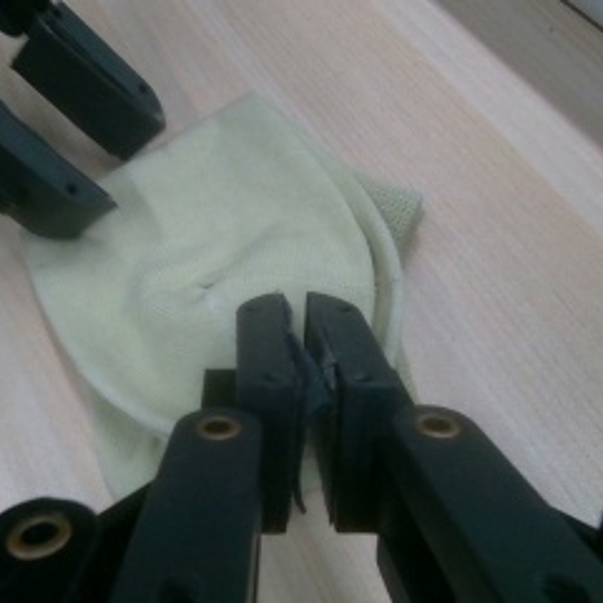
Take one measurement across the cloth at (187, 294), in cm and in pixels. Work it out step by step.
Real size ≈ 9.2 cm
Opposite edges: (69, 353), (401, 190)
Size in pixels = sqrt((401 - 69)^2 + (353 - 190)^2) = 370 px
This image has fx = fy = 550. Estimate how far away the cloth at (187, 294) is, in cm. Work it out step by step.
Depth = focal length * real size / size in pixels = 550 * 9.2 / 370 = 13.7 cm
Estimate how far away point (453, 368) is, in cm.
13.1
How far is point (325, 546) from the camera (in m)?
0.116
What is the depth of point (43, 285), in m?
0.131
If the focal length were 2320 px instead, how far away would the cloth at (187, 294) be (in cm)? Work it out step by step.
Depth = focal length * real size / size in pixels = 2320 * 9.2 / 370 = 57.7 cm
